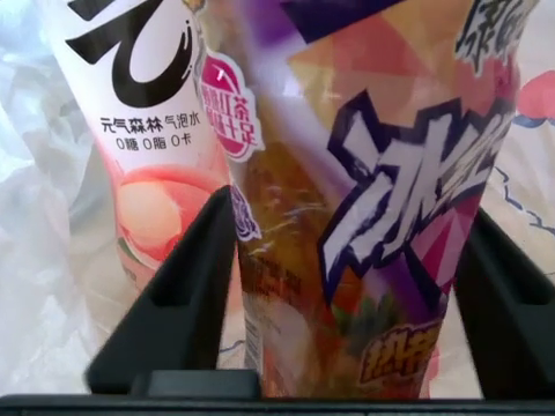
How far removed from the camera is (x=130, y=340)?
0.07 m

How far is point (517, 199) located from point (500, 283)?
0.13 m

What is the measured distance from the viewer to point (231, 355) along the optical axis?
0.536ft

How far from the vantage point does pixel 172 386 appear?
0.06 meters

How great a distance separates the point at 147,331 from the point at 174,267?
0.02 meters

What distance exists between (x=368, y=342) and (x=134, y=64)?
3.94 inches

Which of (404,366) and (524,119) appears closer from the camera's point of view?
(404,366)

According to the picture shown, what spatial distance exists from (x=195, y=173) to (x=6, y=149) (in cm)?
6.1

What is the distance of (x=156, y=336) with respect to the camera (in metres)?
0.07

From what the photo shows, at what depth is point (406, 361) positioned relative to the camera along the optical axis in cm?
8.3

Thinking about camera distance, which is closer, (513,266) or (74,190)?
(513,266)

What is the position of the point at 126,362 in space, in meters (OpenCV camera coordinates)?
(-0.027, 0.028, 0.070)

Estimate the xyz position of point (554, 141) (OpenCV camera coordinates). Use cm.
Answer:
(12.4, -3.0, 15.9)

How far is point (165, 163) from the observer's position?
5.27 inches

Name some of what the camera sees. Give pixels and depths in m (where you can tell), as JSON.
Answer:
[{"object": "tea bottle", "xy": [382, 150]}, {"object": "pink bottle", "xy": [149, 138], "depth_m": 0.128}]

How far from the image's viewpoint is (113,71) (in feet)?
0.38

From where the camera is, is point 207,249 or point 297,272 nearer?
point 297,272

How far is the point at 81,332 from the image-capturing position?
134 millimetres
